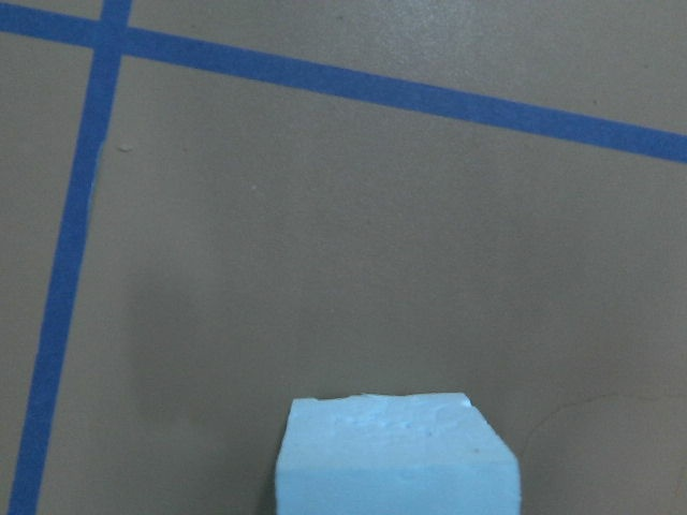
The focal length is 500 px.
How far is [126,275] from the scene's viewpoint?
0.583 feet

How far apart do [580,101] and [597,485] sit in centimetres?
14.4

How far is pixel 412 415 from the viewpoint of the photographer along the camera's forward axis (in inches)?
6.29

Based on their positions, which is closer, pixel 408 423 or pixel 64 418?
pixel 408 423

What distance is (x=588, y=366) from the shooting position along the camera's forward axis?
18.4 cm

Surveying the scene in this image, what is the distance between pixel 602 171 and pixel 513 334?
0.225 ft

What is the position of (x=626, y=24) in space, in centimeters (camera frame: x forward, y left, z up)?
(18.1, -10.4, 8.5)

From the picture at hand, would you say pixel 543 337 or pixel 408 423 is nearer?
pixel 408 423

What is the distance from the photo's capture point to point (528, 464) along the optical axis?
0.185m

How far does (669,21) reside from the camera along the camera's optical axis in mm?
182

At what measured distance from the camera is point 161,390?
17.9 centimetres

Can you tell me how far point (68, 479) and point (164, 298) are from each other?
74 millimetres

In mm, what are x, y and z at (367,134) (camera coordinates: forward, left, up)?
(179, -9, 44)

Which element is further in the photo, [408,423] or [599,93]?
[599,93]

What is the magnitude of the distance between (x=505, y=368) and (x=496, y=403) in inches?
0.53

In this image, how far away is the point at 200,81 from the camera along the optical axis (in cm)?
17.7

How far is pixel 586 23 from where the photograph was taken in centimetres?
18.1

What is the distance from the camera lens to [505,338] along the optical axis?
0.183m

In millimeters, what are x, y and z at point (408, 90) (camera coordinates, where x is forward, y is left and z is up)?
(179, -23, 60)

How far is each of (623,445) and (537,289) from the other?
68 millimetres

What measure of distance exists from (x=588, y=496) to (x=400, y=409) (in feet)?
0.277
